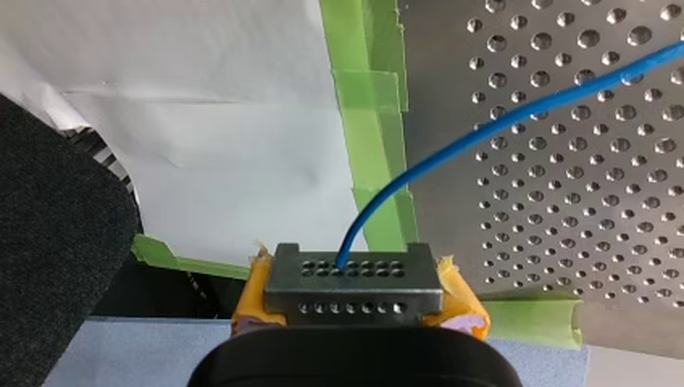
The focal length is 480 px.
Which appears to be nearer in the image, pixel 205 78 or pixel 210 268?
pixel 205 78

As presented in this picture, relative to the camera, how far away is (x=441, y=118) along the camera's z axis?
11.05 inches

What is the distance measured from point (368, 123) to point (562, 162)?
114 mm

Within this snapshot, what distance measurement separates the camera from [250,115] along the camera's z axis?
13.35 inches

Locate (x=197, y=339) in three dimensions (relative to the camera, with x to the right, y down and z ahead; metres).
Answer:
(-0.148, 0.134, 0.494)

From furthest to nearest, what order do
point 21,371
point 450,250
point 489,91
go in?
point 21,371 > point 450,250 > point 489,91

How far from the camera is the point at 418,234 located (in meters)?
0.362

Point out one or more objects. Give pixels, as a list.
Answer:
- blue cable [484, 128]

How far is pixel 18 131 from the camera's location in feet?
1.424

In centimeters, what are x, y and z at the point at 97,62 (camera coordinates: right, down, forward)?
(-18.8, -11.1, 37.3)

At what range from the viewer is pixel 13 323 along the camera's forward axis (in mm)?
397

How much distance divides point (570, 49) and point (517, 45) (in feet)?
0.078

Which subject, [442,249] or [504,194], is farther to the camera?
[442,249]

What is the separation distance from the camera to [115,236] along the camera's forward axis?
0.475m

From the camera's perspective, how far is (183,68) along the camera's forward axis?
1.111 ft

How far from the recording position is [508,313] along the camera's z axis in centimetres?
38.1

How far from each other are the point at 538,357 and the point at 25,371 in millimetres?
430

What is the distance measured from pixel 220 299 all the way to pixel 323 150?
68.3 cm
